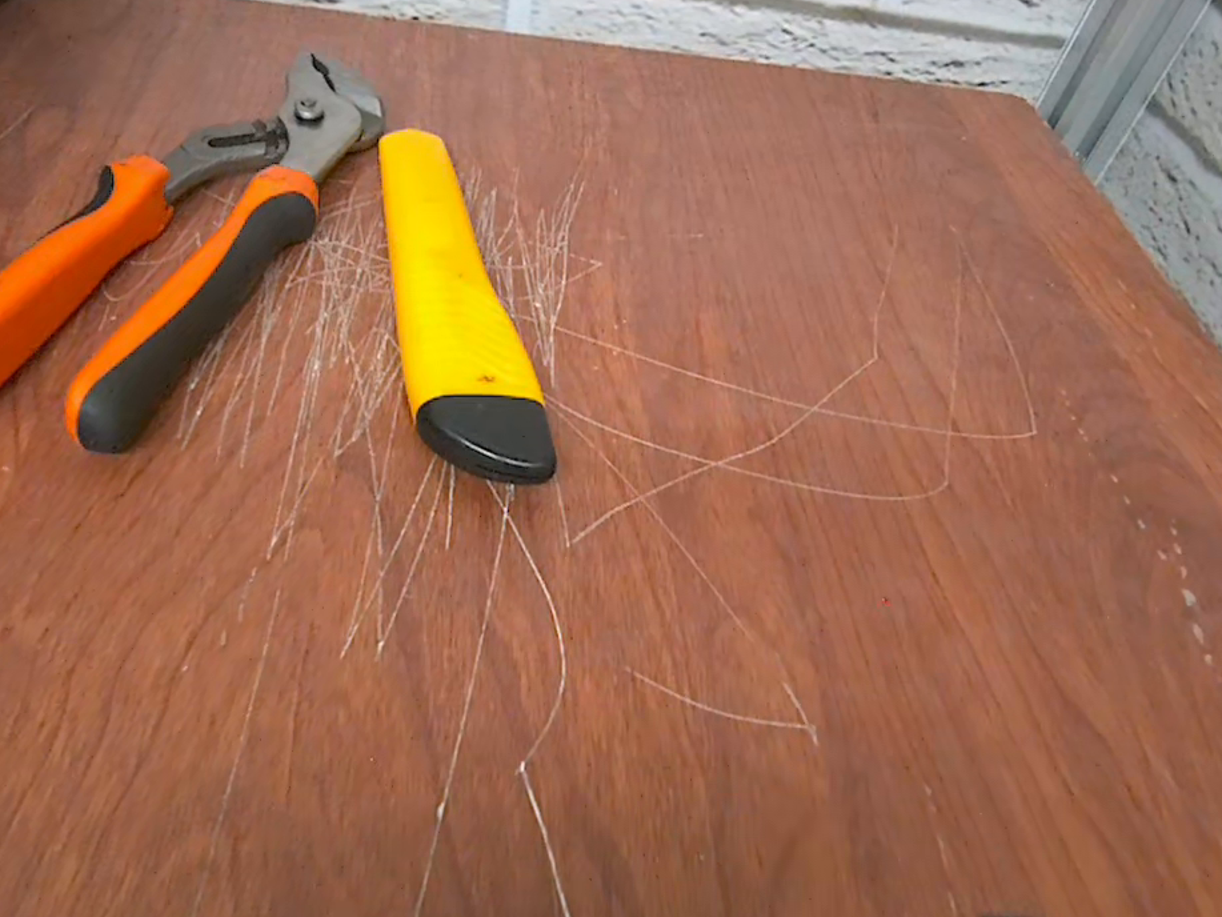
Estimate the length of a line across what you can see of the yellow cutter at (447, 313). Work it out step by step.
Real size ≈ 3.0 cm
Endpoints: (397, 329), (499, 297)
Size in pixels = √((499 - 397)² + (329 - 297)²) = 107 px
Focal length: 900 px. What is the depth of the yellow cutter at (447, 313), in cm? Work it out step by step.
Distance = focal length × real size / size in pixels = 900 × 3.0 / 107 = 25.2 cm
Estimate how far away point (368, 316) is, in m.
0.262
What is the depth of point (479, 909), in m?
0.169
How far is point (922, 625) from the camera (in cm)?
22.8
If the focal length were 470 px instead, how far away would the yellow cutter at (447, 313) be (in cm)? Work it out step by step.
Distance = focal length × real size / size in pixels = 470 × 3.0 / 107 = 13.2 cm
